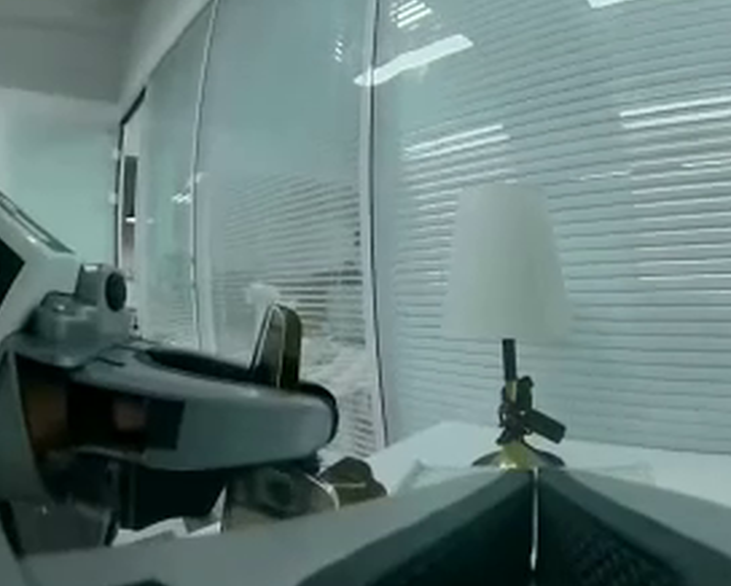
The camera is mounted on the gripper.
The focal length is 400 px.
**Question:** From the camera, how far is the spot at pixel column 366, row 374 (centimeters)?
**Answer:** 94.4 centimeters

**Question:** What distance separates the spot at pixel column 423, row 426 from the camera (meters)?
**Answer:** 0.837 meters

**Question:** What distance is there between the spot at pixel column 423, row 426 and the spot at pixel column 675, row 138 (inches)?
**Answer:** 28.1 inches

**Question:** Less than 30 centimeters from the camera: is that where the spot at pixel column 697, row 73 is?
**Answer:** No

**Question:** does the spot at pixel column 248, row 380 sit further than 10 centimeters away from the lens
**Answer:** Yes

